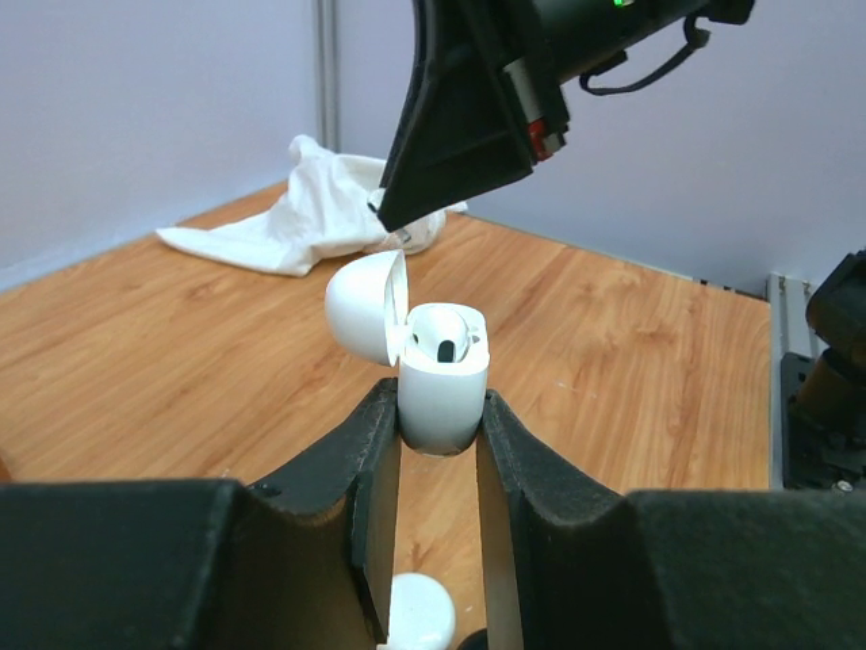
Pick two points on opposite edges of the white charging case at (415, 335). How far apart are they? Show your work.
Physical size ≈ 4.9 cm
Edge pixels: (362, 257), (477, 428)
Apparent size = √((477 − 362)² + (428 − 257)²) = 206 px
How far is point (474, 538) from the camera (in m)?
0.35
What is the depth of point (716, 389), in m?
0.49
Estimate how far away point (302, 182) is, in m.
0.63
